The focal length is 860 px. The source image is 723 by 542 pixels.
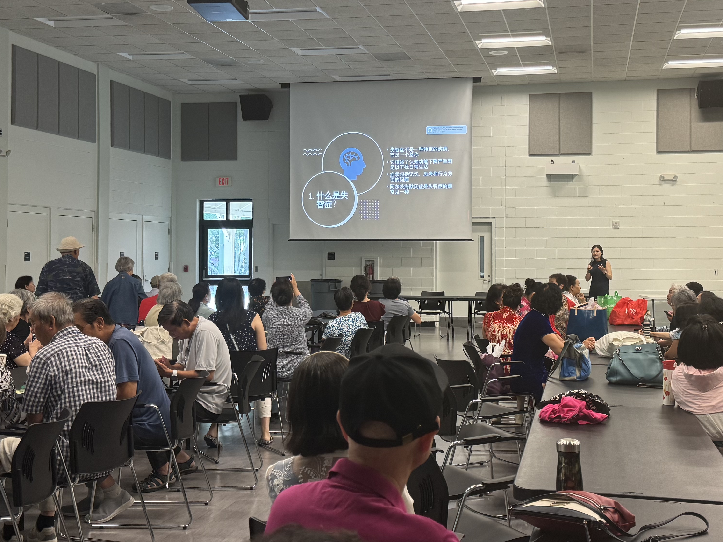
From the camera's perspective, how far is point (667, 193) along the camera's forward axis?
1419cm

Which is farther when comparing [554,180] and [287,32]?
[554,180]

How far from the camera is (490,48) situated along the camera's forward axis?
1197 cm

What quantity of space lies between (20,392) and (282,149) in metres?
11.6

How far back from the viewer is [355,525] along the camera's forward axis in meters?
1.53

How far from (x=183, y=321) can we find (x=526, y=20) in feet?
21.9

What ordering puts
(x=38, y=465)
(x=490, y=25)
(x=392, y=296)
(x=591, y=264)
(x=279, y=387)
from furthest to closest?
(x=591, y=264) > (x=490, y=25) > (x=392, y=296) > (x=279, y=387) > (x=38, y=465)

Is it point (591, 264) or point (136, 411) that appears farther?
point (591, 264)

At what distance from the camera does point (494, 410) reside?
681 cm

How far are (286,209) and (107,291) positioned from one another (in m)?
6.83

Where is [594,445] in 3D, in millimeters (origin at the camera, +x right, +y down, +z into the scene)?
(907, 676, 3322)

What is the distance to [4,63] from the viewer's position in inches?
450

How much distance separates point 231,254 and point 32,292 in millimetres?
6279

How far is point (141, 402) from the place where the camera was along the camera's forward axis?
16.4ft

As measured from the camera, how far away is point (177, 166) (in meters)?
16.1

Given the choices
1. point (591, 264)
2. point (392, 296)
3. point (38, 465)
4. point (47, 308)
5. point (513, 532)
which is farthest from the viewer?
point (591, 264)

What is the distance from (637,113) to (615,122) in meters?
0.39

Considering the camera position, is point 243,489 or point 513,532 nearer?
point 513,532

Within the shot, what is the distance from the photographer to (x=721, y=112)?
1392 centimetres

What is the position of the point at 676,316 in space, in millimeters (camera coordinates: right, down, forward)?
(2542, 362, 6810)

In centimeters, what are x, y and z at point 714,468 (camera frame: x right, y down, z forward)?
(123, 69, 296)

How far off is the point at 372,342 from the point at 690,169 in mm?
8907

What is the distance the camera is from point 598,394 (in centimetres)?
443
